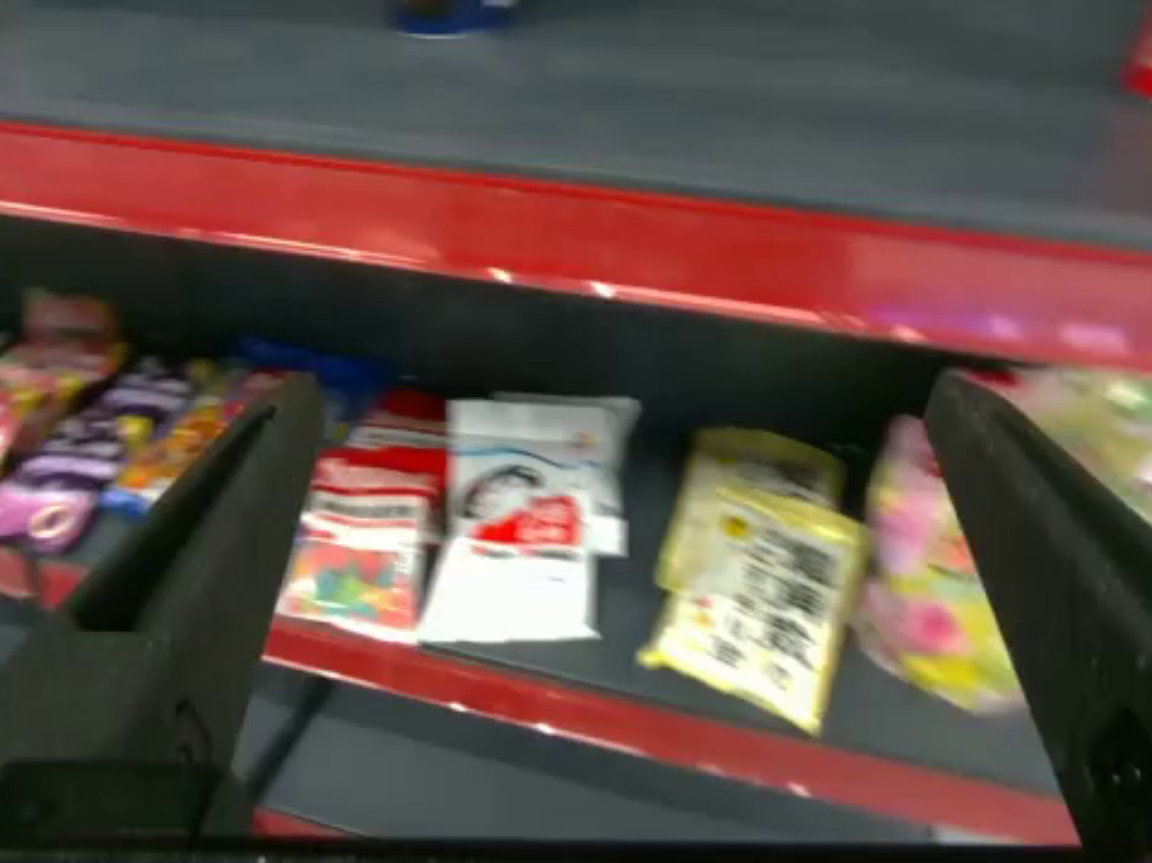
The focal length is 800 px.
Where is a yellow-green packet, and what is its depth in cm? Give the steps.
Location: (757, 586)
Endpoints: (694, 570), (844, 631)
Size in pixels = sqrt((844 - 694)**2 + (631 - 570)**2) = 162 px
True size ~ 12.3 cm
Distance = focal length * true size / size in pixels = 800 * 12.3 / 162 = 60.7 cm
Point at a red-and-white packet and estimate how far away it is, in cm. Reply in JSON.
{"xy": [357, 538], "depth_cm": 67.2}
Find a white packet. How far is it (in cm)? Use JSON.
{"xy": [524, 517], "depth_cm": 66.7}
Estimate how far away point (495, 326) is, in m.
0.771
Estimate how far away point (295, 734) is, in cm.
99.7
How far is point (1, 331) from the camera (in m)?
0.963
